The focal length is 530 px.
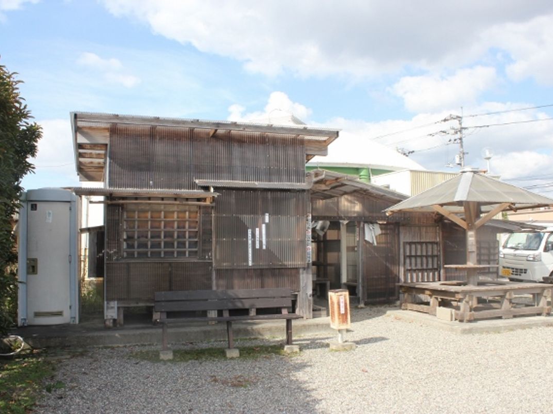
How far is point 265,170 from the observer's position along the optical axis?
10043 millimetres

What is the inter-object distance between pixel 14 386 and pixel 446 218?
10994 millimetres

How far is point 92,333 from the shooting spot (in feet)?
27.8

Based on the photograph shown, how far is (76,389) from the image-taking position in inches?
235

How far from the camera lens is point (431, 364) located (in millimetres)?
7140

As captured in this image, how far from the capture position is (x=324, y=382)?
6.25m

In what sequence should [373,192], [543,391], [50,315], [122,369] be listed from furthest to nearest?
[373,192], [50,315], [122,369], [543,391]

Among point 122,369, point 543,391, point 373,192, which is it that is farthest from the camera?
point 373,192

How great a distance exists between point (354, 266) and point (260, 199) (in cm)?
515

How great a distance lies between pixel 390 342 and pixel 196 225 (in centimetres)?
394

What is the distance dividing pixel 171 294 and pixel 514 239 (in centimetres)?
1533

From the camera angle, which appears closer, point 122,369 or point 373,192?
point 122,369

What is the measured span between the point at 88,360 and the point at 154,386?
5.87ft

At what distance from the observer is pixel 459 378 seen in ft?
21.0

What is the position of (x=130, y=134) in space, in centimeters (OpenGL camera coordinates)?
(-257, 129, -936)

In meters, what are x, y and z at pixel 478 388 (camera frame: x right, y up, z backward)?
(2.30, -2.07, -5.99)

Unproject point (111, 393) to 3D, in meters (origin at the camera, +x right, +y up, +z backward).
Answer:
(-1.83, -2.07, -5.89)

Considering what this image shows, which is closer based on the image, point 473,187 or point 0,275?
point 0,275

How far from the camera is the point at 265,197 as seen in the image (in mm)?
9958

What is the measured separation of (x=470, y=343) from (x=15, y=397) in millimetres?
6579

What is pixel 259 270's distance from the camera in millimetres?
9858

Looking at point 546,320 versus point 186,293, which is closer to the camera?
point 186,293

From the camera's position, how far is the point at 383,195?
42.3 ft
